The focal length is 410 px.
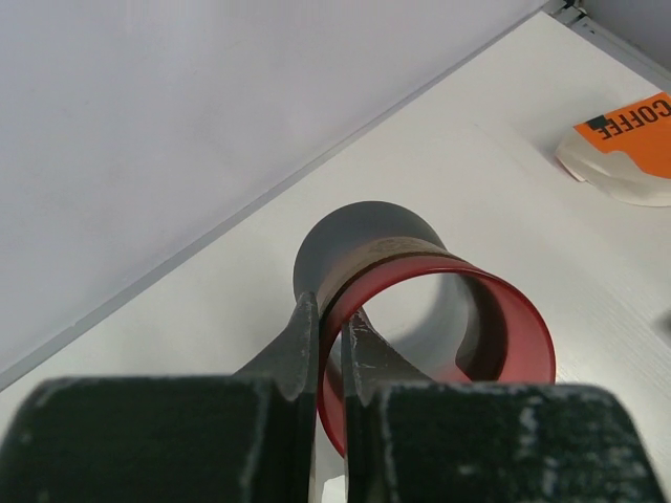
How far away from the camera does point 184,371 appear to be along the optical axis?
0.52 meters

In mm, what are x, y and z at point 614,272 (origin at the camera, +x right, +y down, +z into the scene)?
(325, 21, 478)

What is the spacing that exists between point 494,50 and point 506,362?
611mm

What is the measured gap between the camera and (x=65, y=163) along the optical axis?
0.38 metres

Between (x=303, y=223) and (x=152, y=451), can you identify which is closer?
(x=152, y=451)

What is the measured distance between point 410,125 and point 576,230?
10.32 inches

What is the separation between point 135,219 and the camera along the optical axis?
48.8cm

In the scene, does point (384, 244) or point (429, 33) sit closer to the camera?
point (384, 244)

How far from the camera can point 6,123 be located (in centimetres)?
32.8

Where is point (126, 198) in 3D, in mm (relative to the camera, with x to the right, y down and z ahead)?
(-238, -63, 455)

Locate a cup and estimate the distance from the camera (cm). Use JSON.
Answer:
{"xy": [363, 225], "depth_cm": 19.4}

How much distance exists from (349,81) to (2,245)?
42.7cm

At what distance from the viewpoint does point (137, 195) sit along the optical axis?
46.3 centimetres

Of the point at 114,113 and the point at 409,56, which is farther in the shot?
the point at 409,56

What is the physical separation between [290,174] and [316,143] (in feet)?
0.19

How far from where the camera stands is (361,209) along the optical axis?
0.21m

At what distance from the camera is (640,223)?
0.49m

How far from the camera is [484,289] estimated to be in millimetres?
153
